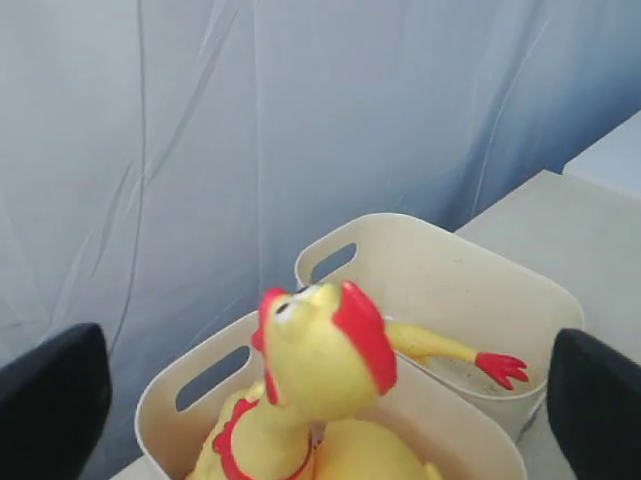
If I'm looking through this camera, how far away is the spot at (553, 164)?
51.6 inches.
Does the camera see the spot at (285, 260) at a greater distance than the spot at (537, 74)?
No.
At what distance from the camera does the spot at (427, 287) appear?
24.4 inches.
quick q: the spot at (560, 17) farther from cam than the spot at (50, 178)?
Yes.
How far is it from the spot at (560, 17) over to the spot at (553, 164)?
15.9 inches.
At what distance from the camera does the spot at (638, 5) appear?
49.3 inches.
